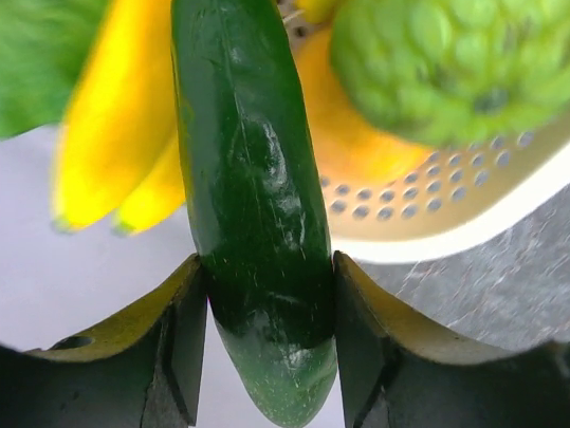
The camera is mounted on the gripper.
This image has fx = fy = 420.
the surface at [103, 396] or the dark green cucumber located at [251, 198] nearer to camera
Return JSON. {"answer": "surface at [103, 396]"}
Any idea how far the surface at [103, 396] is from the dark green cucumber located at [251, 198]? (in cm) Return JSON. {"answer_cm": 7}
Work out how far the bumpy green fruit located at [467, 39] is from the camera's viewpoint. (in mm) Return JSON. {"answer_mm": 95}
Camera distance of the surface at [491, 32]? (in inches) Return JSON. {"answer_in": 4}
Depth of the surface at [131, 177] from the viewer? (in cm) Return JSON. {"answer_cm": 16}
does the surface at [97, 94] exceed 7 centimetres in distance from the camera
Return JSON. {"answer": true}
